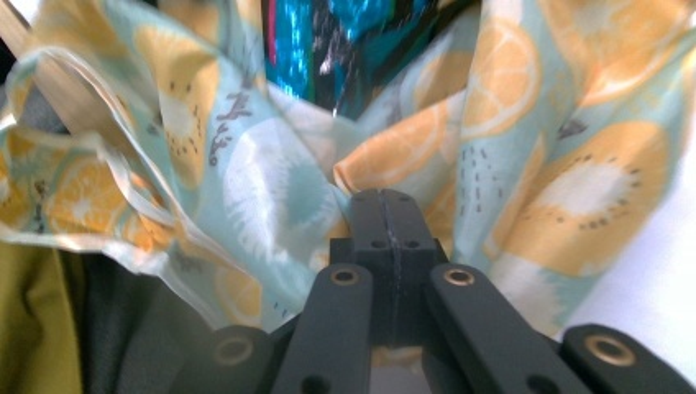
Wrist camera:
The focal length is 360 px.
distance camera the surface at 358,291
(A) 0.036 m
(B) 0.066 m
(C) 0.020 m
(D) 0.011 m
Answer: (B)
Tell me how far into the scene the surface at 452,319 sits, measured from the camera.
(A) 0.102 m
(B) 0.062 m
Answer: (B)
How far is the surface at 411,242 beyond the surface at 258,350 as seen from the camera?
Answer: 0.024 m.
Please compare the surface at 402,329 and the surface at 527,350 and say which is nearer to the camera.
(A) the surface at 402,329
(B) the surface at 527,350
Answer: (B)
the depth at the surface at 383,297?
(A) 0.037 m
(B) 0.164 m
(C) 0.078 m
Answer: (C)
